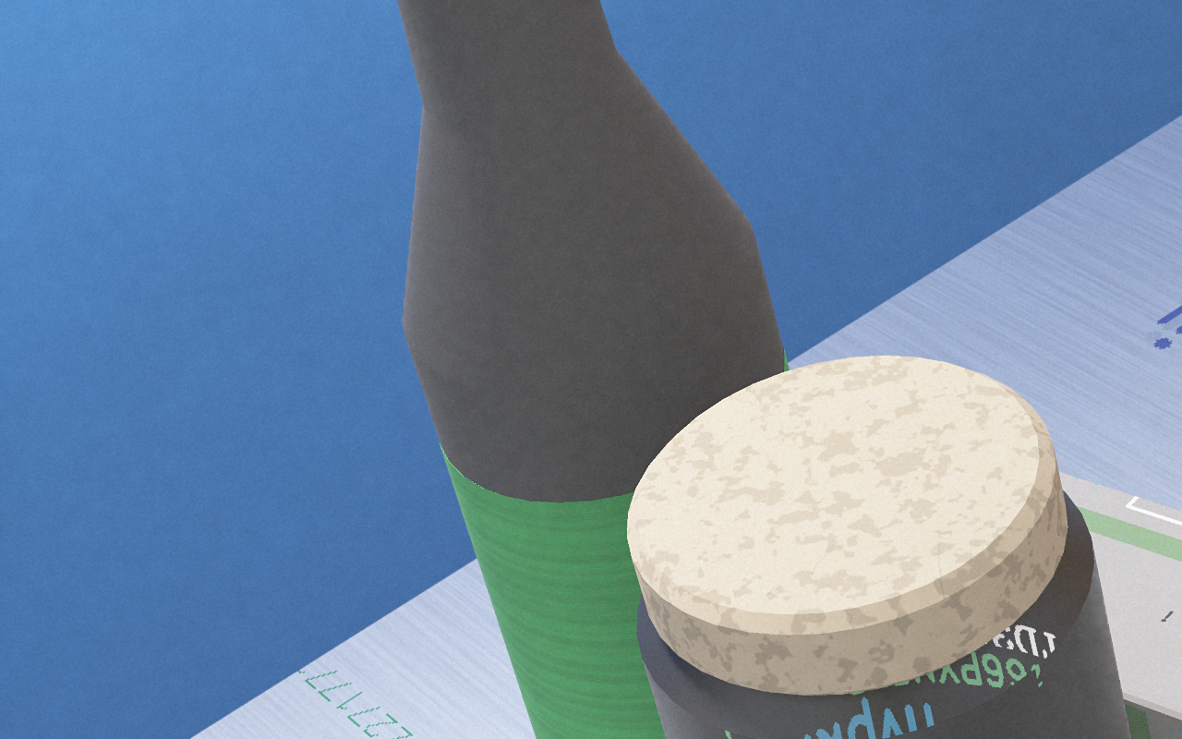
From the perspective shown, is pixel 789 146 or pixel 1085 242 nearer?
pixel 1085 242

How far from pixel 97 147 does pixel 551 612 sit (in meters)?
0.282

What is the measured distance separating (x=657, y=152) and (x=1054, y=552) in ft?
0.335

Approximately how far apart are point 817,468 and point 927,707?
4.0 cm

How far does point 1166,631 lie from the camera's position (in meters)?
0.642

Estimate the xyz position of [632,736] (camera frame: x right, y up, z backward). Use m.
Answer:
(0.007, -0.063, -0.609)

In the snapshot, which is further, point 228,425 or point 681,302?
point 228,425

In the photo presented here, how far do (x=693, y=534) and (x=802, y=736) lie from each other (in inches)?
1.31

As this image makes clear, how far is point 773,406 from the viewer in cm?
53.0

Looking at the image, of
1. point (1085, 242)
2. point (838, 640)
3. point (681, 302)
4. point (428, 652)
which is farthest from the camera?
point (1085, 242)

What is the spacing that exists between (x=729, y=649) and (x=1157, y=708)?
0.504 ft

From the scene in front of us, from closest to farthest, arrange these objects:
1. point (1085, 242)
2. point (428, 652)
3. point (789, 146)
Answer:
point (428, 652) < point (1085, 242) < point (789, 146)

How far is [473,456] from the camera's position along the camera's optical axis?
1.917 feet

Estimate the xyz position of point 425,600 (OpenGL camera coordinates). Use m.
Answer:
(-0.035, -0.049, -0.757)

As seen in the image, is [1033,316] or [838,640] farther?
[1033,316]

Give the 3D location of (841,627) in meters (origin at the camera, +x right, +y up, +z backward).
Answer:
(0.034, -0.035, -0.488)

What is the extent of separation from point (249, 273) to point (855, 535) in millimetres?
400

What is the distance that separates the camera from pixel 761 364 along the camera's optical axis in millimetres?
584

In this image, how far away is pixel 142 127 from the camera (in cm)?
84.5

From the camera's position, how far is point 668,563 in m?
0.505

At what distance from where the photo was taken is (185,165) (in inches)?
33.71

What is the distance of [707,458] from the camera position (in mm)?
523

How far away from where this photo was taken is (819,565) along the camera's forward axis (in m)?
0.497
